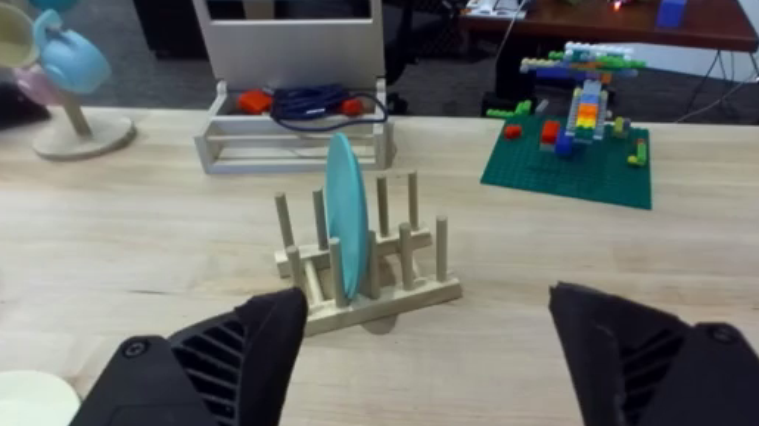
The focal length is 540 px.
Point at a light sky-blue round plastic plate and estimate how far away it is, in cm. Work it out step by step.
Pixel: (345, 193)
Edges: (339, 134), (354, 295)
Size in the image = √((354 − 339)² + (295 − 134)²) = 162 px
Real size ≈ 10.7 cm
Depth = focal length × real size ÷ size in the image = 540 × 10.7 ÷ 162 = 35.7 cm
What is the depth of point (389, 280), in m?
0.42
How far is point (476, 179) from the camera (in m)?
0.54
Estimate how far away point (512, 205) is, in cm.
49.9
